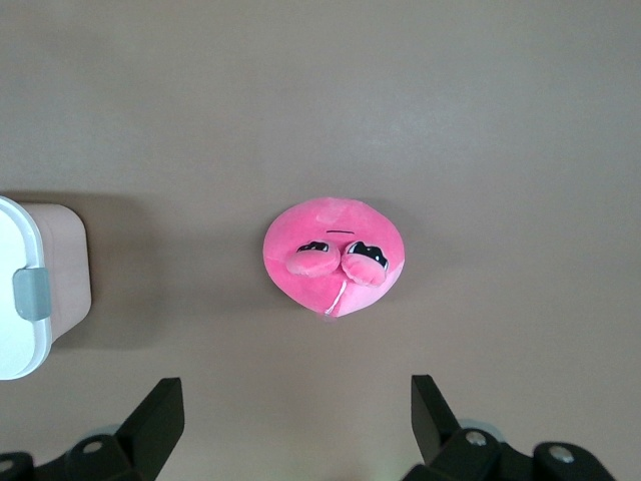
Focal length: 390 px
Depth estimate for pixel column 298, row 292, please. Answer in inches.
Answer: Around 19.5 in.
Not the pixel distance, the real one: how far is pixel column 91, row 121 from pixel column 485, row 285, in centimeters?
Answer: Around 65.6 cm.
